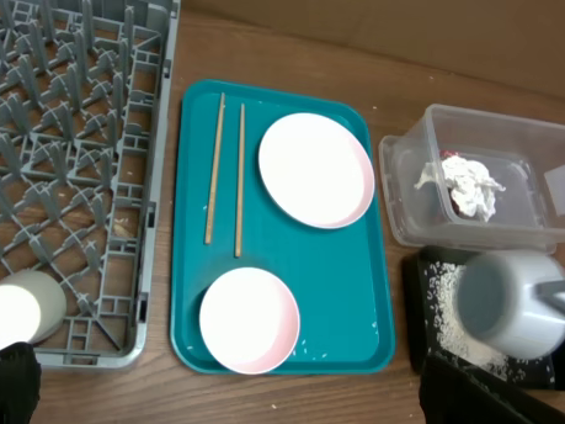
In the real world, how wide is the pink bowl at [250, 321]? It measures about 11.8 centimeters.
